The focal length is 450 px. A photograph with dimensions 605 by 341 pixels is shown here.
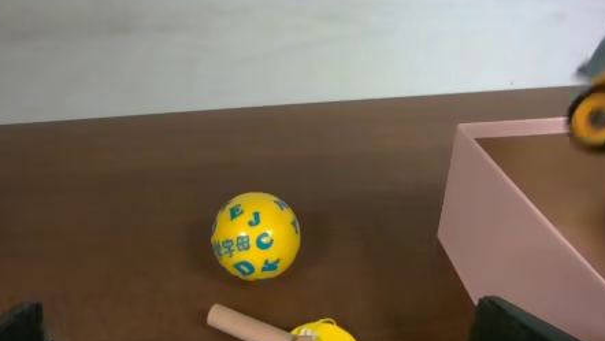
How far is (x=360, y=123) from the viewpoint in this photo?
0.569 metres

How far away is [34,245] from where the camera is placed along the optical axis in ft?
1.210

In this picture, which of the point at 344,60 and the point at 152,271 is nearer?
the point at 152,271

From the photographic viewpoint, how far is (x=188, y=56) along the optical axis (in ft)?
1.869

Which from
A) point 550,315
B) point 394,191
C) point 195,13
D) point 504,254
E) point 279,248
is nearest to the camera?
point 550,315

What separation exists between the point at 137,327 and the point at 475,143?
0.258m

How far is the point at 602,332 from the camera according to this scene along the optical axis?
0.641ft

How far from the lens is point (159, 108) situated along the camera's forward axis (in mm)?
601

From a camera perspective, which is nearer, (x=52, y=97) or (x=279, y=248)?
(x=279, y=248)

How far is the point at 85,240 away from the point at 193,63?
28.8 cm

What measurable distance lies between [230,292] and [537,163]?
247 mm

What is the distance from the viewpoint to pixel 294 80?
60.6 centimetres

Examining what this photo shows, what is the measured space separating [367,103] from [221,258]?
1.212 feet

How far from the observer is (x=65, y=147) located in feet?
1.715

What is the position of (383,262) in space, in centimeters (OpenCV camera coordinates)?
(6.3, 7.2, 35.7)

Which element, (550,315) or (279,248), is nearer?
(550,315)

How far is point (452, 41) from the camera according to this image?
0.606 m

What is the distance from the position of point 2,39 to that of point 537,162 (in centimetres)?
60.2

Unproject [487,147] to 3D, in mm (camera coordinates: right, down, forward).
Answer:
(133, -17, 332)

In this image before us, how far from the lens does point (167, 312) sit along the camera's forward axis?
30.8cm

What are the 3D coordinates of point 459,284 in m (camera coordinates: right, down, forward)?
(0.114, 0.083, 0.336)

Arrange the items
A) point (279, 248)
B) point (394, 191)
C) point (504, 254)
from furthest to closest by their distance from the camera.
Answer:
point (394, 191)
point (279, 248)
point (504, 254)

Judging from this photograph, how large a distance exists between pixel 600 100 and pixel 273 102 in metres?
0.441
